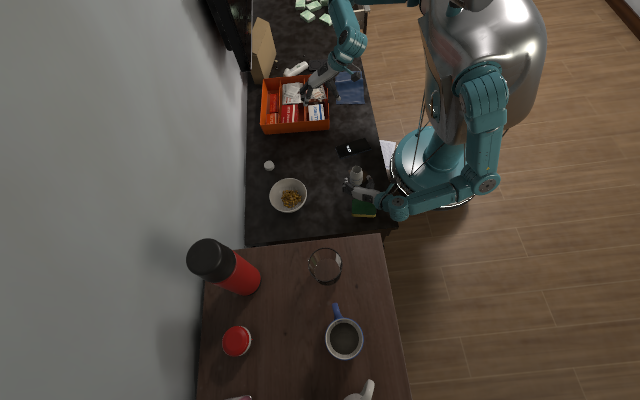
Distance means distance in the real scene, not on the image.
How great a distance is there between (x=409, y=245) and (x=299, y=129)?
0.845 metres

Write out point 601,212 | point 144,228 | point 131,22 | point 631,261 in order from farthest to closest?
point 601,212 → point 631,261 → point 131,22 → point 144,228

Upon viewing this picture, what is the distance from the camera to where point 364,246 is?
0.775 meters

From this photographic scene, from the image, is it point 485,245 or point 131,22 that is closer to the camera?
point 131,22

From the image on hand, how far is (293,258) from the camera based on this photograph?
0.777 meters

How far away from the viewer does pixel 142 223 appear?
56.7cm

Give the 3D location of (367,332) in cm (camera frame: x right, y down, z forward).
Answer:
(11.2, 31.3, 68.7)

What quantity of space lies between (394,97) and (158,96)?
168.2cm

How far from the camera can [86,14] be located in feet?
1.599

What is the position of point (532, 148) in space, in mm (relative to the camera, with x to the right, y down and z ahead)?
(1290, -313, 1766)

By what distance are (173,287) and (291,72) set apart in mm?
1217

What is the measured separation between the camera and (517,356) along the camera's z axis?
1319 millimetres

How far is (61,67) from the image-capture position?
427 millimetres

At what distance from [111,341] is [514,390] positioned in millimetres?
1550

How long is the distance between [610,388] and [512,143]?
4.195 feet

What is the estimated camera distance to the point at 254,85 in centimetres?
152.3

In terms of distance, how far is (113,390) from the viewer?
45.0cm

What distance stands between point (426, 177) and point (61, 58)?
4.466 ft

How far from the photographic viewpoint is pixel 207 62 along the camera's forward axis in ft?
3.353

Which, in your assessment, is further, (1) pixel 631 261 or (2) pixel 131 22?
(1) pixel 631 261

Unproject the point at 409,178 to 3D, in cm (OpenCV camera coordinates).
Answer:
(44.4, -10.7, 144.5)

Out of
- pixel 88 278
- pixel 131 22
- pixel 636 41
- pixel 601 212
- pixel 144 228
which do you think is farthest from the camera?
pixel 636 41

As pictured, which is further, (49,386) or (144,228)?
(144,228)
